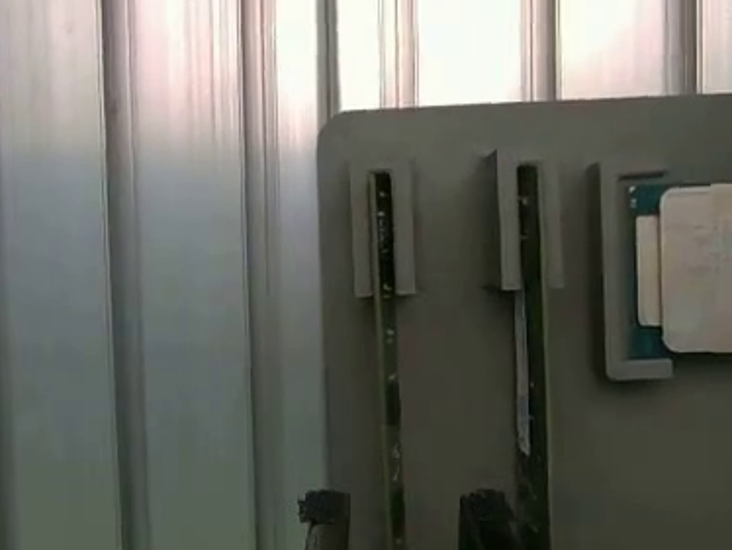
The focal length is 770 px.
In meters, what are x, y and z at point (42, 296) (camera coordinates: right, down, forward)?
(-0.093, 0.006, 0.220)

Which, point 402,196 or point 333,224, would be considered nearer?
point 402,196

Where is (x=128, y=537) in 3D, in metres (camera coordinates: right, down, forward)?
(-0.069, 0.076, 0.222)

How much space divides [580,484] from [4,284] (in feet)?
0.565

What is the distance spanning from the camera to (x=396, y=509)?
201mm

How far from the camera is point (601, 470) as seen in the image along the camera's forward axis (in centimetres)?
21.1

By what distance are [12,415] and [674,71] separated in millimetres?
213

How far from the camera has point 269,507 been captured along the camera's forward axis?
221mm

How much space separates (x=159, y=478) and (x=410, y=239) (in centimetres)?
10.3

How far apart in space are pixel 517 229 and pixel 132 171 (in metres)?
0.111

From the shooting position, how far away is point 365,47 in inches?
8.56

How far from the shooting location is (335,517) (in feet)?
0.449

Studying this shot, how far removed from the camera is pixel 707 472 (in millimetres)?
211

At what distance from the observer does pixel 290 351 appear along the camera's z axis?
0.722ft

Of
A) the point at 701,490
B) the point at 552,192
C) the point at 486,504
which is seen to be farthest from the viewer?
the point at 701,490

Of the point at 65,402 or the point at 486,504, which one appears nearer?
the point at 486,504

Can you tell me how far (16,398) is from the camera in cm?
22.1

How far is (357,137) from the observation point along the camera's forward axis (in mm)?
211

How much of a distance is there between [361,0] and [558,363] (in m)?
0.115

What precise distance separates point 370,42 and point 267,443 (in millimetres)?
118

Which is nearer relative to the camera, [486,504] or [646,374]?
[486,504]

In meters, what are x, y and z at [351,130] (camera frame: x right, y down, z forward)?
(-0.004, -0.039, 0.211)

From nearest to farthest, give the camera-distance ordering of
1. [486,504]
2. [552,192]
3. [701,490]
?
[486,504] → [552,192] → [701,490]
